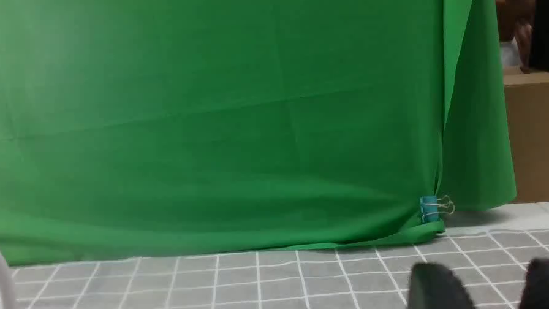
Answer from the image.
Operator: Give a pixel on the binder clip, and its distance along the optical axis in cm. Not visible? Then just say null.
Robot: 433,208, 65.1 cm
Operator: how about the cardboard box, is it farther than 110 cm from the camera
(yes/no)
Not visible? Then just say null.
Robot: No
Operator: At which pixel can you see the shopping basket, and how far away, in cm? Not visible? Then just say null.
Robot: null
